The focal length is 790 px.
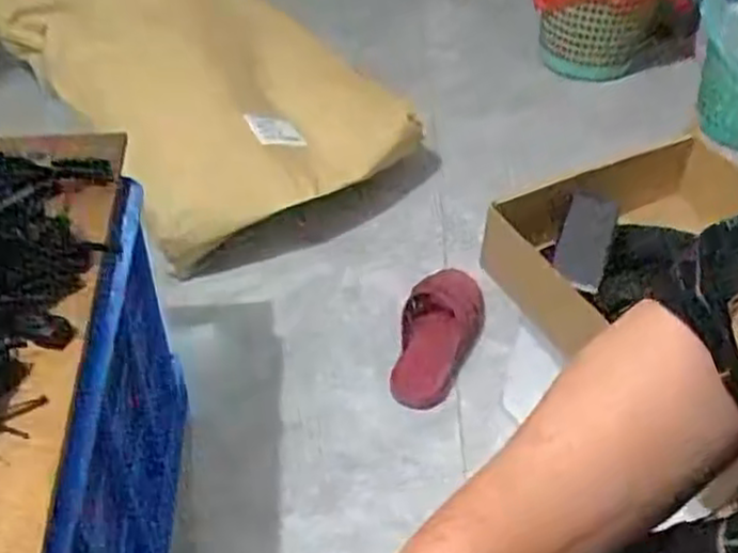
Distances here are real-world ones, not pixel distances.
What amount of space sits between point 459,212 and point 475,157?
0.175 m

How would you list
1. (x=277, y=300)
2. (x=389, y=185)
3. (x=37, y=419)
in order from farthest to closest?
(x=389, y=185), (x=277, y=300), (x=37, y=419)

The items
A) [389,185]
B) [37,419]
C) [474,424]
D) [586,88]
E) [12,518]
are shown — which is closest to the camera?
[12,518]

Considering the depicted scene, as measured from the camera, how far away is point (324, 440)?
0.879 meters

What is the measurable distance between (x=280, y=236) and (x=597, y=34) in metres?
0.634

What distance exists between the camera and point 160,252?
1.007 metres

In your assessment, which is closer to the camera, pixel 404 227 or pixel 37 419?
pixel 37 419

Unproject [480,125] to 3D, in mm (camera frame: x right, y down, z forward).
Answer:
(187, -254, 1314)

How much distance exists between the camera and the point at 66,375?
539 millimetres

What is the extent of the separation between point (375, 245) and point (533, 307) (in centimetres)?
37.8

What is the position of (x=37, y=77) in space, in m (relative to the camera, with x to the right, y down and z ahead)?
(-0.564, -0.339, 1.340)

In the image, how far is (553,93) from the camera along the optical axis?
52.35 inches

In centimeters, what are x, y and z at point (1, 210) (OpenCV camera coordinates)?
(-27.6, -4.9, 59.3)

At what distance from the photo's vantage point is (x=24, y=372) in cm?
53.9

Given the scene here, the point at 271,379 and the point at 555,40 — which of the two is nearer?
the point at 271,379

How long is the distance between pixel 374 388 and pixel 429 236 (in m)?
0.273

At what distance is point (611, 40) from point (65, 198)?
3.208 ft

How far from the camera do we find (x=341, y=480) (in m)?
0.848

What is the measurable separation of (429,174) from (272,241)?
0.279 m

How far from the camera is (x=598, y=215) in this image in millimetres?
746

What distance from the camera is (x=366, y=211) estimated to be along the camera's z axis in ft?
3.719

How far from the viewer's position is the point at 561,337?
0.752 meters

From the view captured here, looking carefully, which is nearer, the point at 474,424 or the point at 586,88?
the point at 474,424
